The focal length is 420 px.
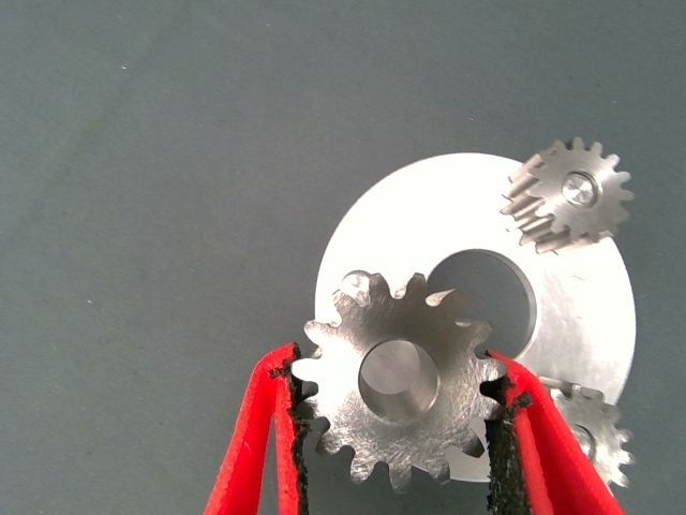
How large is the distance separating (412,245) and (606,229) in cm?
7.1

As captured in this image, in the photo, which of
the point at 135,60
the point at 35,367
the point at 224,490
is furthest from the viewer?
the point at 135,60

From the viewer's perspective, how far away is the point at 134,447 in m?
0.159

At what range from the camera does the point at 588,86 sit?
197mm

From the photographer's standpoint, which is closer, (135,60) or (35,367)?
(35,367)

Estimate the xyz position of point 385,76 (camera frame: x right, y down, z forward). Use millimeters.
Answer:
(16, -84, 190)

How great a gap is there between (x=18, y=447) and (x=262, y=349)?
97mm

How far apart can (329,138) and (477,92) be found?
7.3 cm

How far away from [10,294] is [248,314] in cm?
9.5

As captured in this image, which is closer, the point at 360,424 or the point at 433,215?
the point at 360,424

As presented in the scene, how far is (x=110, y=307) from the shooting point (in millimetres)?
166

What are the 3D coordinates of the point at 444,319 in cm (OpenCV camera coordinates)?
(1.8, 1.1, 8.0)

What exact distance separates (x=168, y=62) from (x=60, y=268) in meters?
0.100

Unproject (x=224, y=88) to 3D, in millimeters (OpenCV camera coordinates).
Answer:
(-55, -76, 183)

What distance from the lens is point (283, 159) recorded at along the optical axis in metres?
0.180

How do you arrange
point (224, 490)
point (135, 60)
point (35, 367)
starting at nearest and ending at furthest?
1. point (224, 490)
2. point (35, 367)
3. point (135, 60)

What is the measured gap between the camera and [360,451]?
0.077 metres

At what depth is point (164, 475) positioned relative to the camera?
0.519ft

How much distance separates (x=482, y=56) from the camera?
0.195m

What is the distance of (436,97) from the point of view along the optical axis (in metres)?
0.190

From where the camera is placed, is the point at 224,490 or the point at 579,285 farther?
the point at 579,285

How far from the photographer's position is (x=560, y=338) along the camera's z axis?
17.0 centimetres

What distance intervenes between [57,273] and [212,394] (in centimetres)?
8.0
